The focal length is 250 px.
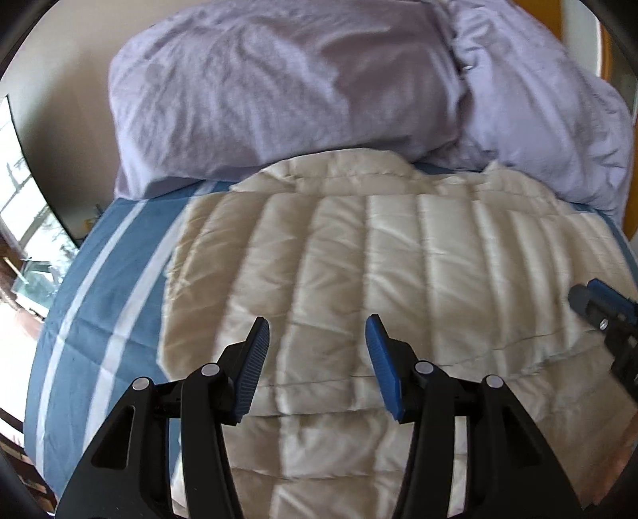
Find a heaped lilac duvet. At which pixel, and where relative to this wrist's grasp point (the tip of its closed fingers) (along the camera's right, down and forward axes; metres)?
[299, 87], offset (-0.022, -0.234, 0.104)

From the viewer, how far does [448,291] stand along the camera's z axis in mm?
141

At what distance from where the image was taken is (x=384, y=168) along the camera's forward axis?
248 mm

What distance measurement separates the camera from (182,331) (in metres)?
0.142

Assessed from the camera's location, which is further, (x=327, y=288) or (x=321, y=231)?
(x=321, y=231)

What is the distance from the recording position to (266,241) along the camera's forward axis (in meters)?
0.180

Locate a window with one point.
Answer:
[16,200]

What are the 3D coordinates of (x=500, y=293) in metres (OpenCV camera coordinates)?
(0.122, 0.023, 0.131)

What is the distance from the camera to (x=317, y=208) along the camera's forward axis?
202 millimetres

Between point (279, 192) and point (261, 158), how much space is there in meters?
0.089

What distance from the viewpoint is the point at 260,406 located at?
0.401 feet

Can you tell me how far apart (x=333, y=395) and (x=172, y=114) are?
363 mm

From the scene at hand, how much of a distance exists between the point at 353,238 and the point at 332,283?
40 millimetres

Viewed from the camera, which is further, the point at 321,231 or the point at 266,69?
the point at 266,69

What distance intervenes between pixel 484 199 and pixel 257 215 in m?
0.252

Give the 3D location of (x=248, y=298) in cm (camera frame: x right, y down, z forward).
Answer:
(-4.6, 2.6, 15.7)

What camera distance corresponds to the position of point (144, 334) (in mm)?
181

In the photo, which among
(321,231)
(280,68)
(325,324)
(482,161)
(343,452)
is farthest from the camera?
(482,161)

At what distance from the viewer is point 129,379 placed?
0.495 ft
